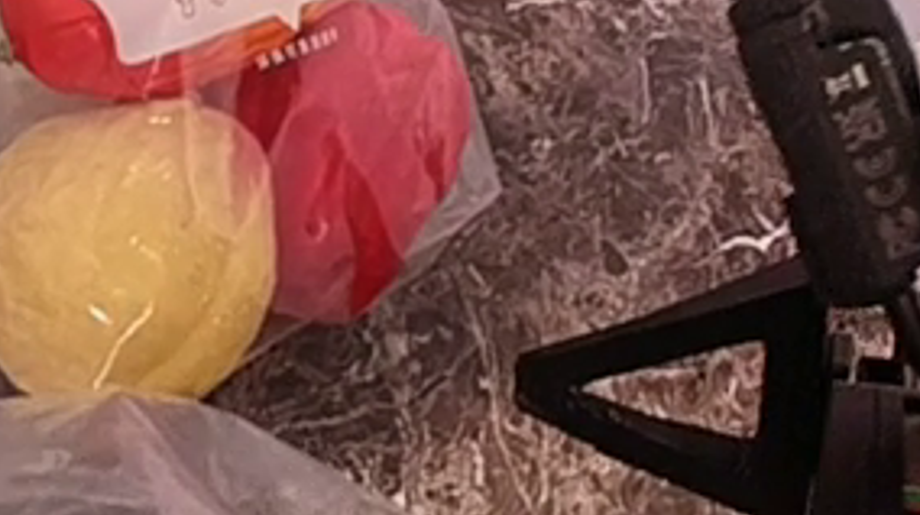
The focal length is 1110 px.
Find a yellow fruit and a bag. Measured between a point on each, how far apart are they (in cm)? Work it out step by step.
Yellow fruit: at (111, 251), depth ≈ 23.4 cm
Bag: at (127, 53), depth ≈ 23.7 cm
Difference across the image ≈ 4.3 cm
Depth difference = 23.7 − 23.4 = 0.3 cm
Total distance = √(difference across the image² + depth difference²) = √(4.3² + 0.3²) = 4.3 cm
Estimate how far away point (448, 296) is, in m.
0.388
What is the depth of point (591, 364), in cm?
25.3
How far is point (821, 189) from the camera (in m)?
0.157
